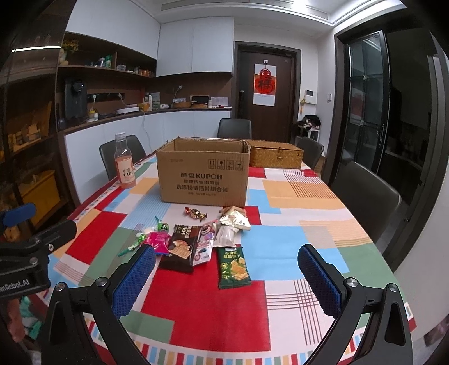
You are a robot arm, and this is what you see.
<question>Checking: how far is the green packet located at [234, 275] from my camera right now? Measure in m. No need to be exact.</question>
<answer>0.26 meters</answer>
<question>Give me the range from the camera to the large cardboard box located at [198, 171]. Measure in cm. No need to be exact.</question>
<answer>41 centimeters</answer>
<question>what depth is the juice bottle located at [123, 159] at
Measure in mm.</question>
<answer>497 millimeters</answer>
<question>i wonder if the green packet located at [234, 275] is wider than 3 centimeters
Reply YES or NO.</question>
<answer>YES</answer>
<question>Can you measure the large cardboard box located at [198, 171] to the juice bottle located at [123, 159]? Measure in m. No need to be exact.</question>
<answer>0.30 meters</answer>
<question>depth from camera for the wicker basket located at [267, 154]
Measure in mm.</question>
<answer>727 millimeters</answer>
